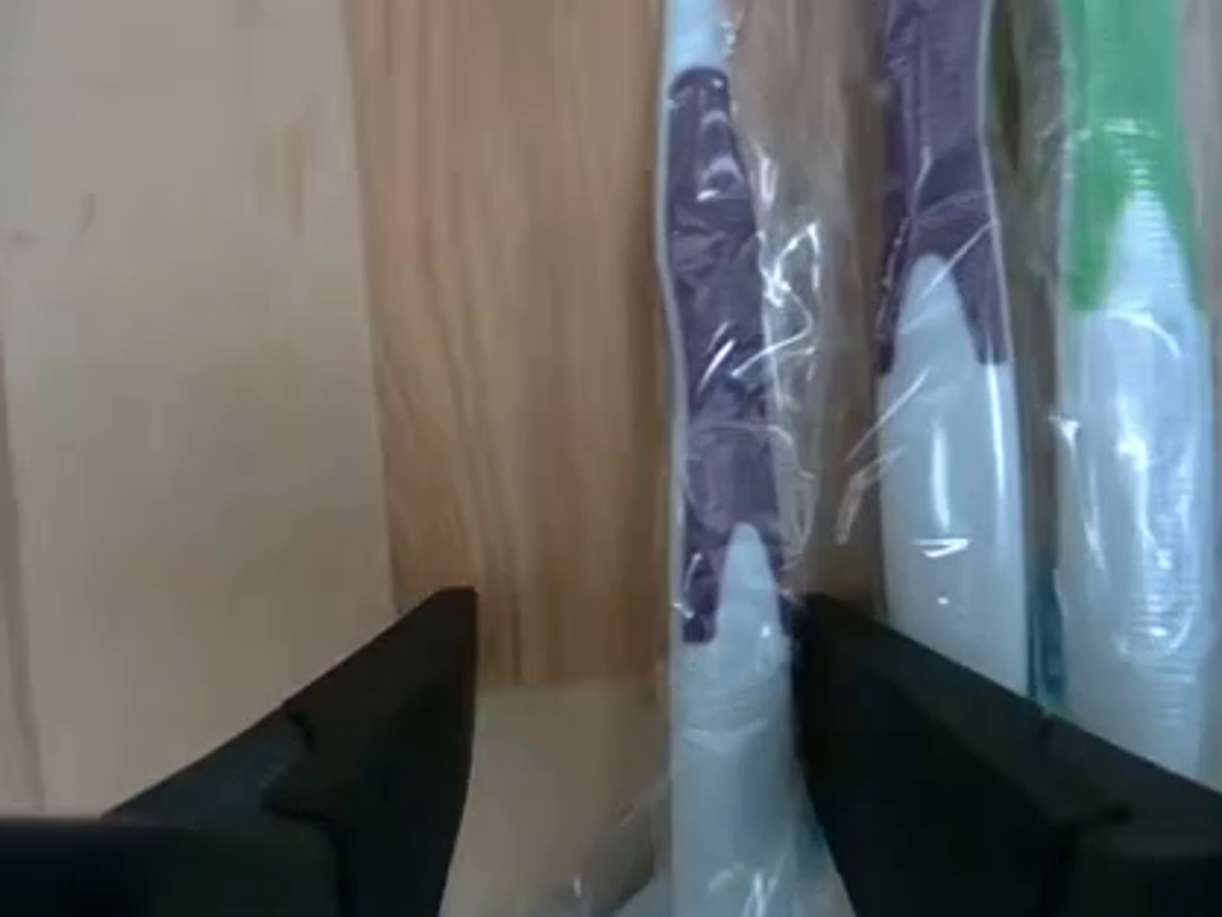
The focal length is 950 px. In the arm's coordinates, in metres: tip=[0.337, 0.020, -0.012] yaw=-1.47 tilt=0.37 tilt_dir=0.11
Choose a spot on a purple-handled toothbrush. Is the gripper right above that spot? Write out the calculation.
Purple-handled toothbrush: at (716, 437)
Spot straight below the gripper: (637, 628)
Gap right in the image ≈ 0.006 m
Gap up in the image ≈ 0.021 m
Image right, in the arm's axes = (cos(yaw), sin(yaw)) = (cos(-1.47), sin(-1.47)) = (0.101, -0.995)
Image up, in the arm's axes = (-sin(yaw), cos(yaw)) = (0.995, 0.101)
Move = gap right × image right + gap up × image up = 0.006 × (0.101, -0.995) + 0.021 × (0.995, 0.101) = (0.022, -0.004) m
Target = tip + move = (0.337, 0.020) + (0.022, -0.004) = (0.359, 0.016) m
Length of the move = √(0.022² + (-0.004)²) = 0.022 m
Lined up (within 0.02 m)? 0.022 ≥ 0.02, so no
